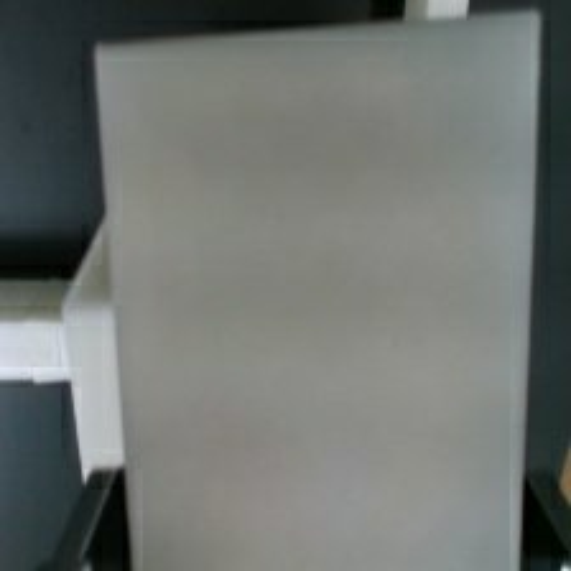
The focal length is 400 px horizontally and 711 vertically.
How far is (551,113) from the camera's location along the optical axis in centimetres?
24.2

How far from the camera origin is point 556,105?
0.793ft

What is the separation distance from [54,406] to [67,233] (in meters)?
0.069

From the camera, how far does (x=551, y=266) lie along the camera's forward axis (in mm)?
268

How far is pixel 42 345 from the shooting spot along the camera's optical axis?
217 mm

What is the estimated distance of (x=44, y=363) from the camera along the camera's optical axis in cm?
21.9

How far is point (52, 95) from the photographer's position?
21.4cm

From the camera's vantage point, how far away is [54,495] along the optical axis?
273mm

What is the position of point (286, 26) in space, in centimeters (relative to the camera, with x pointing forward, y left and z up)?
(21.6, 0.2, 7.7)

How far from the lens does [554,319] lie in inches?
11.01

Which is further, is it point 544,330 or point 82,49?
point 544,330

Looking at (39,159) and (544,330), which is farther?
(544,330)

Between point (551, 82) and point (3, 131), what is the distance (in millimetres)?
309

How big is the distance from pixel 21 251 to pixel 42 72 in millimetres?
61

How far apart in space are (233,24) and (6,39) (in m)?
0.115

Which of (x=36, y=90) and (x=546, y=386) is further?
(x=546, y=386)

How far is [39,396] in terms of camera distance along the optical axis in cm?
25.4

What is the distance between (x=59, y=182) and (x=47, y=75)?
0.108 feet

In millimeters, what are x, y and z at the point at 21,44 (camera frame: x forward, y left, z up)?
(206, 137, 68)

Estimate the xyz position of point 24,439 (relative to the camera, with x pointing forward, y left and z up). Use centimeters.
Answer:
(26.0, 17.1, -5.8)

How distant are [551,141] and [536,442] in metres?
0.133
